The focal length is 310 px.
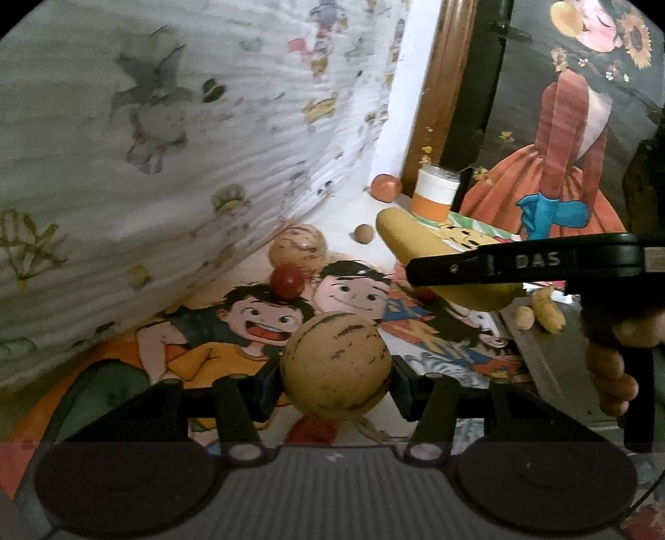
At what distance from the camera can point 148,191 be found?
0.412 feet

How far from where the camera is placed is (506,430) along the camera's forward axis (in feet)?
0.203

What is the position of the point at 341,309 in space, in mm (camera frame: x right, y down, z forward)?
(6, 19, 270)

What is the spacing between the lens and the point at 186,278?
0.182m

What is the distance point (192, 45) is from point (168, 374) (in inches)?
7.18

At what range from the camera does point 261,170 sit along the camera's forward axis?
0.693 feet

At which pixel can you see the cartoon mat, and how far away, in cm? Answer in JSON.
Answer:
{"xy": [232, 327], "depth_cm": 21.5}

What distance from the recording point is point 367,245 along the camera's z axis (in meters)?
0.408

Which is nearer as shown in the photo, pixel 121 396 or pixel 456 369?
pixel 121 396

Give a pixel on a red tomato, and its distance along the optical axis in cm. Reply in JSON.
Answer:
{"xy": [287, 281], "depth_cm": 25.1}

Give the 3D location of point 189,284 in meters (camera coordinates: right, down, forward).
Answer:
(-0.098, -0.002, 0.192)

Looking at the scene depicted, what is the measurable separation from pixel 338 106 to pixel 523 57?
2.449 feet

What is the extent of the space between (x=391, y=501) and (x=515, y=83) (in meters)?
0.965

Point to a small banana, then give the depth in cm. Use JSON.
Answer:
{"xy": [548, 310], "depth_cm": 30.7}

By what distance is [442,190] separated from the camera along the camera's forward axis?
538 millimetres

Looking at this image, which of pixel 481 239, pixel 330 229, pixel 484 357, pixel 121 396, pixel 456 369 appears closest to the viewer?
pixel 121 396

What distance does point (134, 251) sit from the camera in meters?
0.130

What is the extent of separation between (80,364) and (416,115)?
69.8 cm

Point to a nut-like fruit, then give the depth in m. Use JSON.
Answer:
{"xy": [525, 317], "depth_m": 0.298}

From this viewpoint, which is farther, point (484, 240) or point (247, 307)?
point (484, 240)

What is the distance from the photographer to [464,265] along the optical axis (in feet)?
0.520
